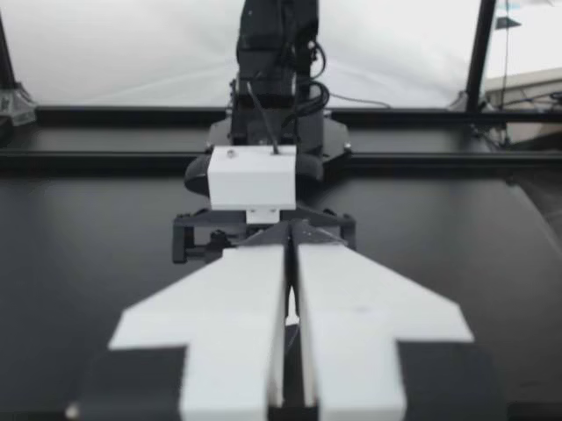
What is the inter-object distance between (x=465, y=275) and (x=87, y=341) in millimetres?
360

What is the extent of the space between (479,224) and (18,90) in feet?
2.329

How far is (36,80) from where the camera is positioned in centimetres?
95.6

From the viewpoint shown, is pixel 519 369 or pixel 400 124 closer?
pixel 519 369

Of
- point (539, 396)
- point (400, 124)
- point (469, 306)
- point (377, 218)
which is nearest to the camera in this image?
point (539, 396)

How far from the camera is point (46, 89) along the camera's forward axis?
96.5 cm

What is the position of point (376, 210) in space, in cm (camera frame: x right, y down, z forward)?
(9.2, 0.3, 66.2)

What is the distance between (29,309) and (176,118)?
0.433 m

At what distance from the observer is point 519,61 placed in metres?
1.139

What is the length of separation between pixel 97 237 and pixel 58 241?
0.041m

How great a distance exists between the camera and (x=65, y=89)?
0.972 metres

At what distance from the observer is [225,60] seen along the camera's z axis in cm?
101.8

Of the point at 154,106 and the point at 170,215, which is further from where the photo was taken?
the point at 154,106

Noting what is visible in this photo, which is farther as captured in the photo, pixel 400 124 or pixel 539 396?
pixel 400 124

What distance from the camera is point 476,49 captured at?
85.0cm

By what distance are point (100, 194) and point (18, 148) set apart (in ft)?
0.651

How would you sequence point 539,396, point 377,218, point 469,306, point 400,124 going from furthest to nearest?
point 400,124 → point 377,218 → point 469,306 → point 539,396

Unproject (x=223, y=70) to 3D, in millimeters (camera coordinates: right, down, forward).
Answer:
(-136, -250, 1022)

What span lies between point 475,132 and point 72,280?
23.92 inches

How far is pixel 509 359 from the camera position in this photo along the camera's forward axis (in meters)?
0.467

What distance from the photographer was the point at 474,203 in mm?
679

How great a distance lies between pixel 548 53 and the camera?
118.3cm

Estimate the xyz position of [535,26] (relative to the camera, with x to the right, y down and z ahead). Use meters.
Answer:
(0.580, -0.445, 1.371)
